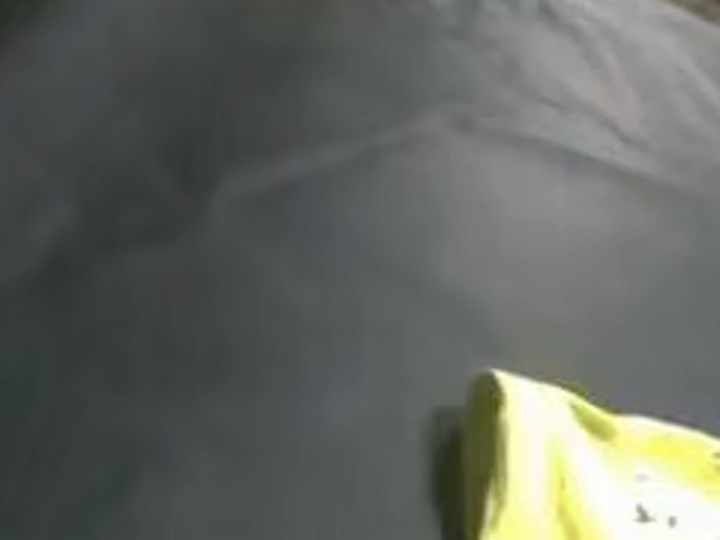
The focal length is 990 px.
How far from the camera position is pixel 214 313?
29.8 cm

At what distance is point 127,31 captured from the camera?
1.275ft

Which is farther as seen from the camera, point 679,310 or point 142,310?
point 679,310

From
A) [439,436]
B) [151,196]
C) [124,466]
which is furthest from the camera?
[151,196]

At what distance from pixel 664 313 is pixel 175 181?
0.586 feet

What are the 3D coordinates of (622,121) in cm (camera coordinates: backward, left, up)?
(-45.5, -12.2, 6.9)

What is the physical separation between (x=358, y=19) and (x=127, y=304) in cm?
20.5

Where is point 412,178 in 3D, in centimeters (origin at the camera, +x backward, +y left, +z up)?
(-37.5, -2.1, 3.3)

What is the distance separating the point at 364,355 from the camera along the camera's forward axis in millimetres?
303

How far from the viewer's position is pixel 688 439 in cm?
28.2

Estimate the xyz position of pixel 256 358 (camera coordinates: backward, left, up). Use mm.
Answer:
(-290, 28, -26)

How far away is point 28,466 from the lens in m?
0.246

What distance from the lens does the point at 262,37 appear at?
41.3 centimetres

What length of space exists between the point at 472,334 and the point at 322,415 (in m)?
0.065

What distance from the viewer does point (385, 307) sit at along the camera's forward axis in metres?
0.321

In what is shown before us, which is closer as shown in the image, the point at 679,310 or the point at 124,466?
the point at 124,466

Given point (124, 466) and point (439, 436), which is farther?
point (439, 436)

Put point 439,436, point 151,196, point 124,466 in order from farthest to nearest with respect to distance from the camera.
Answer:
point 151,196 → point 439,436 → point 124,466

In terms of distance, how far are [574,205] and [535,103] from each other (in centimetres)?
6.8

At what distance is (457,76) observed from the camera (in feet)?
1.434

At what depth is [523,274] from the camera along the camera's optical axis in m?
0.353

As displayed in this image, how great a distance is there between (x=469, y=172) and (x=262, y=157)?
0.268 feet

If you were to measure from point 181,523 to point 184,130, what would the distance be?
15.5cm
